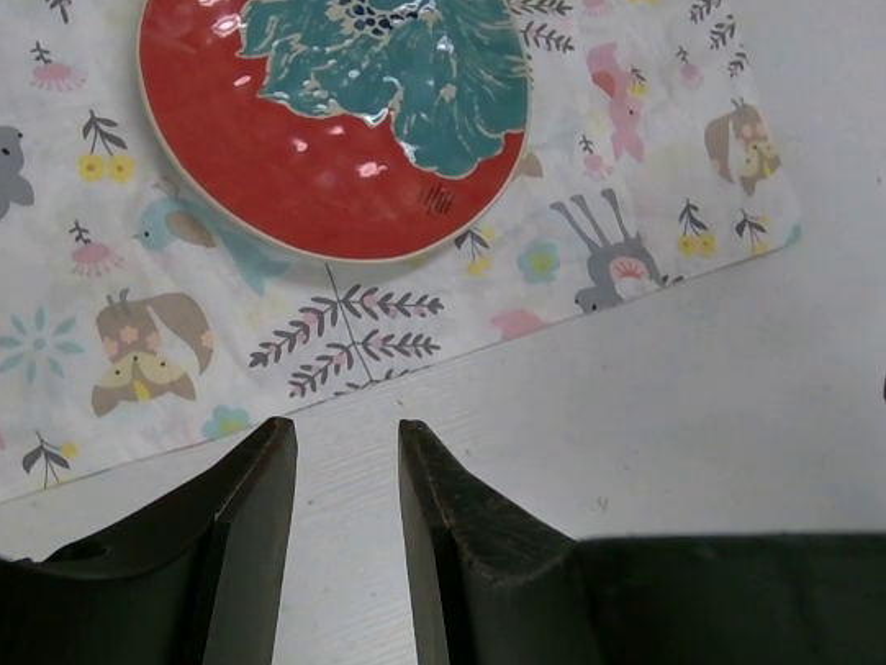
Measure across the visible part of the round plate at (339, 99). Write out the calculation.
True span ≈ 20.6 cm
Edges: (149, 109), (526, 109)
Apparent span = 526 − 149 = 377 px
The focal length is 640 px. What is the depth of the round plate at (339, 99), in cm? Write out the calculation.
Depth = focal length × true span / apparent span = 640 × 20.6 / 377 = 35.0 cm
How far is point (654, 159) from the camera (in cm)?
41.1
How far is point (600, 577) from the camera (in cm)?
3.3
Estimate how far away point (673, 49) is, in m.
0.422
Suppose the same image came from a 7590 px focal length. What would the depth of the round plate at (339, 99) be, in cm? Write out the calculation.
Depth = focal length × true span / apparent span = 7590 × 20.6 / 377 = 414.7 cm
